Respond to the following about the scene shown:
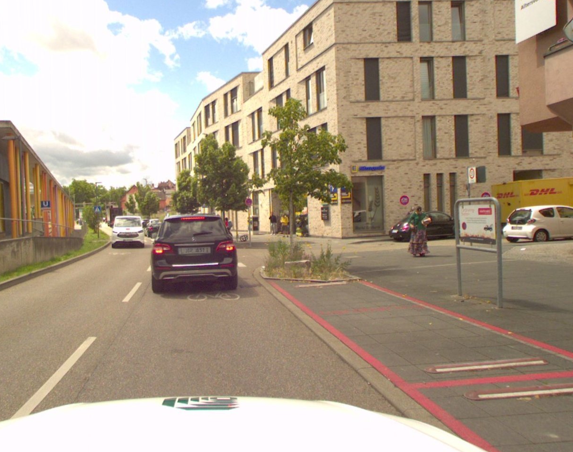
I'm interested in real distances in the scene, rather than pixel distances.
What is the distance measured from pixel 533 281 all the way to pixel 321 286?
3780 mm

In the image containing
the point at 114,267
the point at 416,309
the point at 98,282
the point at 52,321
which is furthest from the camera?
the point at 114,267

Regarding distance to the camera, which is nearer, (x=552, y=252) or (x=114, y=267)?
(x=552, y=252)

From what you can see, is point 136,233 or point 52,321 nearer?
point 52,321

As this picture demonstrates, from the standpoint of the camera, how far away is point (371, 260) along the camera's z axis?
14820 millimetres

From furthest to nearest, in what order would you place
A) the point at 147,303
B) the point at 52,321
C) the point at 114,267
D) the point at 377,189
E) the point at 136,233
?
1. the point at 377,189
2. the point at 136,233
3. the point at 114,267
4. the point at 147,303
5. the point at 52,321

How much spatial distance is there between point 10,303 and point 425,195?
2496cm

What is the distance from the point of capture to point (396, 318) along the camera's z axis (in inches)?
271

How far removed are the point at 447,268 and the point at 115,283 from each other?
8.00 m

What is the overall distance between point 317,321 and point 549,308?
123 inches

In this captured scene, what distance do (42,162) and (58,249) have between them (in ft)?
67.6

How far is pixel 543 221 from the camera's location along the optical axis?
65.3 feet

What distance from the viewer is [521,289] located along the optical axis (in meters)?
8.82

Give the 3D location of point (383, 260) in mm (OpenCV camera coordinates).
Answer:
(2700, 1013, 14690)

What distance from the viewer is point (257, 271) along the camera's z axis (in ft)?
43.2

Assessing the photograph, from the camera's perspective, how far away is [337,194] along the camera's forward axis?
27939 mm

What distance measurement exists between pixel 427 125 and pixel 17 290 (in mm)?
25374

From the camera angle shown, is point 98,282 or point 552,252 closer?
point 98,282

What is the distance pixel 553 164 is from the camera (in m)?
30.9

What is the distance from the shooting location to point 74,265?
50.8 feet

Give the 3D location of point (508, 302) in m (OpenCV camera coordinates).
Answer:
(3.18, 1.13, 7.69)

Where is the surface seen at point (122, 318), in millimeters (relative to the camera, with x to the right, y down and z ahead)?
(-2639, 1467, 6964)

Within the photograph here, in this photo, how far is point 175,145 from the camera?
2975 inches
